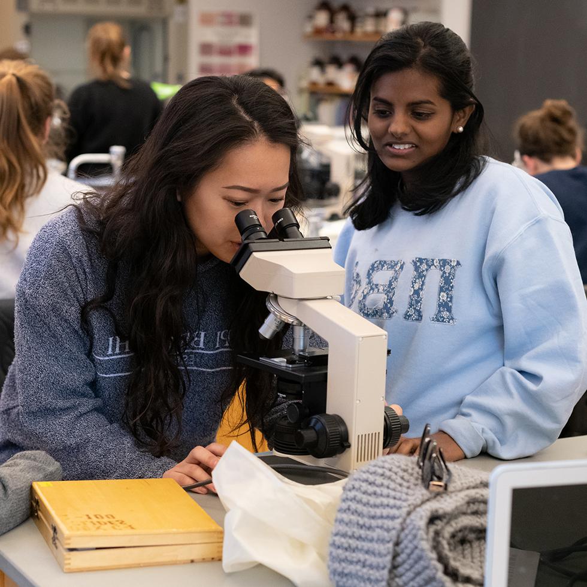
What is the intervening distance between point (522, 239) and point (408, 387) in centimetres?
32

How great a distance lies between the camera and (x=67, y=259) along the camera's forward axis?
1.29m

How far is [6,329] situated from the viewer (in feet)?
5.65

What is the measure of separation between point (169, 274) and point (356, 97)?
530 mm

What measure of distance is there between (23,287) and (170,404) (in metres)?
0.29

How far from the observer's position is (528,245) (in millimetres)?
1337

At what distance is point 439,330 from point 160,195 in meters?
0.51

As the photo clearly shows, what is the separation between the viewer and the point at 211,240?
1.31 metres

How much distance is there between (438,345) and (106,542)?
69cm

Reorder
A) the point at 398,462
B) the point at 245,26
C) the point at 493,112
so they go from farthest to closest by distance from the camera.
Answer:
1. the point at 245,26
2. the point at 493,112
3. the point at 398,462

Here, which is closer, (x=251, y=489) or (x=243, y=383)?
(x=251, y=489)

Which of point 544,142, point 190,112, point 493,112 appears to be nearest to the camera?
point 190,112

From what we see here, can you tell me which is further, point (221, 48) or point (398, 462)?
point (221, 48)

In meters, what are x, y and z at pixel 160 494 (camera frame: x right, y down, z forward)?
(-0.17, 0.26, 1.10)

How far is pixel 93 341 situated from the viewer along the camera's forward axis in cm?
131

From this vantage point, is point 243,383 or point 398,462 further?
point 243,383

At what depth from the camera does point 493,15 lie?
206 inches

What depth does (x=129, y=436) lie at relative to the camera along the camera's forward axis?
1.31 meters

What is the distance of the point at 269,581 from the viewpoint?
0.95 metres

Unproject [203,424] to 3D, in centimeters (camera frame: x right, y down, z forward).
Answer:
(-16, 23, 147)

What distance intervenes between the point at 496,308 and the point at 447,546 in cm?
63

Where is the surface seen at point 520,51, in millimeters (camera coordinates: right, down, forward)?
(1363, -1453, 5113)

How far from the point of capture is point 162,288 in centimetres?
133
